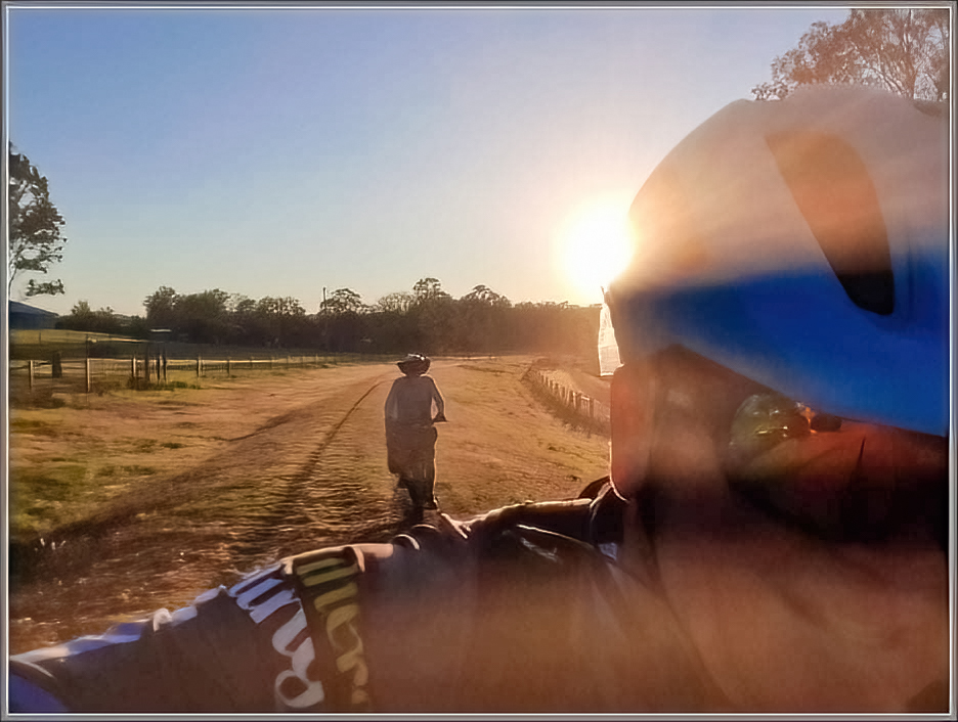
| width of the helmet at (802,255) | 8.3 in |
